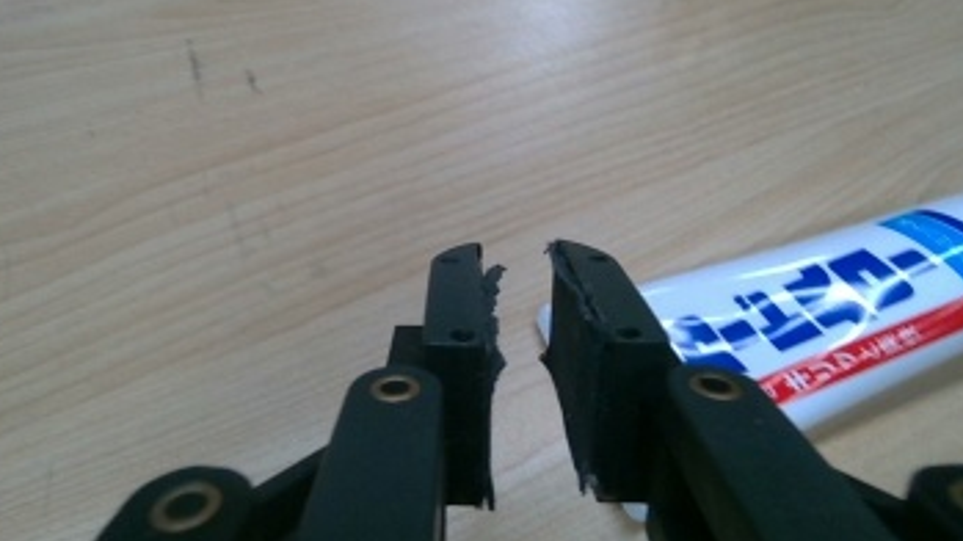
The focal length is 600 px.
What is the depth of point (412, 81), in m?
0.245
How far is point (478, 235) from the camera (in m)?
0.201
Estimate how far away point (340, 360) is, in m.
0.175
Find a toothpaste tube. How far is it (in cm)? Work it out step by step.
Pixel: (826, 316)
Edge pixels: (839, 231), (884, 391)
Apparent span = √((884 − 839)² + (391 − 231)²) = 166 px
Actual span ≈ 4.6 cm
Distance from the camera = focal length × actual span / apparent span = 600 × 4.6 / 166 = 16.6 cm
